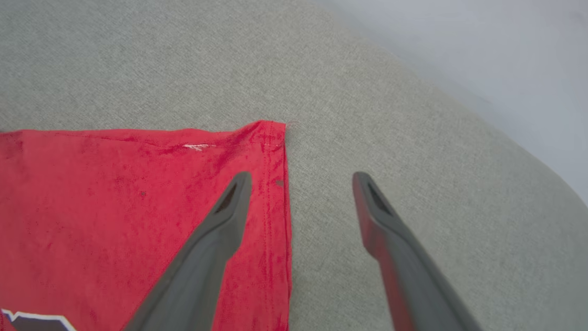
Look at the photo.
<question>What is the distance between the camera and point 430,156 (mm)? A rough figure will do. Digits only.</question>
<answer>269</answer>
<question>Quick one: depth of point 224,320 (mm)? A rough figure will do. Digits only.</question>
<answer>192</answer>
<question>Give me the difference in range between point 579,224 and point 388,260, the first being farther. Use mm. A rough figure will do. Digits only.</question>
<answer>220</answer>
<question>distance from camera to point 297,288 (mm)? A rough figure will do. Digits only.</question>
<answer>208</answer>
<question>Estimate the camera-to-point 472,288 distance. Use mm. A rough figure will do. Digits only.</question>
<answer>234</answer>
